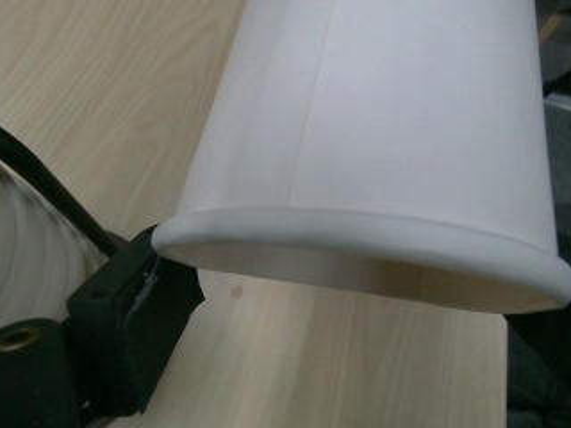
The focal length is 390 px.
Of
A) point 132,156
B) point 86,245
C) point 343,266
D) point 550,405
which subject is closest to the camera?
point 343,266

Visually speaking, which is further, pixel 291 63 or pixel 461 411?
pixel 461 411

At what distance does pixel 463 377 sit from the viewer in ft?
0.649

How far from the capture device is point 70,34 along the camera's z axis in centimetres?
30.4

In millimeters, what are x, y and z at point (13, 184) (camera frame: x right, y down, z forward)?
(-80, -9, 117)

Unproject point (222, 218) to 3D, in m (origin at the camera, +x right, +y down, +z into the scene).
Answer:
(-0.009, 0.001, 0.055)

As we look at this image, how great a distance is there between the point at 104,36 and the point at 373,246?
0.329 meters

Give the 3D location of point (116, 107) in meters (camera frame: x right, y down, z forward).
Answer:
(-0.116, -0.073, 0.272)

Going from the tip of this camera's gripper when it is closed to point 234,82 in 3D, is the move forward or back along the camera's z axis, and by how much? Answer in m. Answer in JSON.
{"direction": "back", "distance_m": 0.042}

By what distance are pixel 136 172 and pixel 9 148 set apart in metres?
0.143

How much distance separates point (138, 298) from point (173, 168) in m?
0.192

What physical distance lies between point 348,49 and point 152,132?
0.749 ft

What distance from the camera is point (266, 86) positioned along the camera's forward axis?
0.063 m

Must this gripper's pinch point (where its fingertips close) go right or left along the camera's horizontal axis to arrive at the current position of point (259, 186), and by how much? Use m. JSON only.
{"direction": "left", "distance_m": 0.020}

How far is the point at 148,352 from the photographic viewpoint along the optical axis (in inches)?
2.83

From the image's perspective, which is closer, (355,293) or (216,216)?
(216,216)

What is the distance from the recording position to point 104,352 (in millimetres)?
64

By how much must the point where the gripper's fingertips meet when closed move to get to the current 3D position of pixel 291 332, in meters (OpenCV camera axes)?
(-0.012, 0.056, 0.094)

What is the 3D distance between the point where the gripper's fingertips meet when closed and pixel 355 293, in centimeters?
11.4

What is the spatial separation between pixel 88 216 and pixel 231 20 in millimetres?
237

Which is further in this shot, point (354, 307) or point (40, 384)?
point (354, 307)

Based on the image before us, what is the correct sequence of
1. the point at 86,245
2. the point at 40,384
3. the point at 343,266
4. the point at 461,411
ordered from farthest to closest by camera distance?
1. the point at 461,411
2. the point at 86,245
3. the point at 343,266
4. the point at 40,384

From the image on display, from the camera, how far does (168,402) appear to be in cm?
19.1

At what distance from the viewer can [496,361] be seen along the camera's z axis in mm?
201

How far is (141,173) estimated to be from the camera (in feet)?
0.816

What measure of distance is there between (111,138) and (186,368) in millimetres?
156

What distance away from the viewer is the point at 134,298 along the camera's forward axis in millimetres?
69
